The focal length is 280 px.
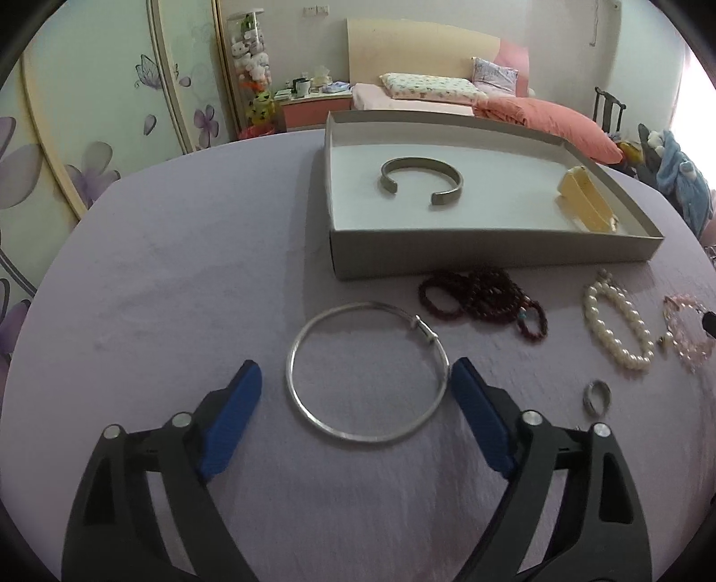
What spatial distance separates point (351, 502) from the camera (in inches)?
3.39

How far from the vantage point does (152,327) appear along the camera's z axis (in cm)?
13.4

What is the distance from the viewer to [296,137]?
0.29m

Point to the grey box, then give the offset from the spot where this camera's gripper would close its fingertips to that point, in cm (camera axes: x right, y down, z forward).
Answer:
(470, 258), offset (6.3, -5.4, 1.1)

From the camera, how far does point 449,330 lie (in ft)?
0.43

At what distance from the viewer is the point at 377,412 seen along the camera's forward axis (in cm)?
10.9

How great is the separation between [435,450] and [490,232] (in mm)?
106

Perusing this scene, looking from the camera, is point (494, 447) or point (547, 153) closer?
point (494, 447)

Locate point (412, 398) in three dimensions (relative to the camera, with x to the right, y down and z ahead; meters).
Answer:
(0.024, 0.047, 0.113)

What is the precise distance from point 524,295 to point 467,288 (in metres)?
0.04

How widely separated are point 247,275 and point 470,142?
0.28 m

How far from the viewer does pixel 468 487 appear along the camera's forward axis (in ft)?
0.28

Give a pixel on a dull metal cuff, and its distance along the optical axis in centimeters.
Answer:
(421, 179), 21.3 centimeters

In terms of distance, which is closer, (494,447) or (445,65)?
(494,447)

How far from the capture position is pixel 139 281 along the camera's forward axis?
15.7cm

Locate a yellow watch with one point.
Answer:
(586, 204)

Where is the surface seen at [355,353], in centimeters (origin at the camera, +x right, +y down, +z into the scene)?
(-0.1, 2.9, 12.6)

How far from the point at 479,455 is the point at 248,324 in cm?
12.9

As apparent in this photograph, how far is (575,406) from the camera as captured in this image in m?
0.10

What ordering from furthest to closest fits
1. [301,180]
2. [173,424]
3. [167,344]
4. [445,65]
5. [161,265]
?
[445,65] → [301,180] → [161,265] → [167,344] → [173,424]
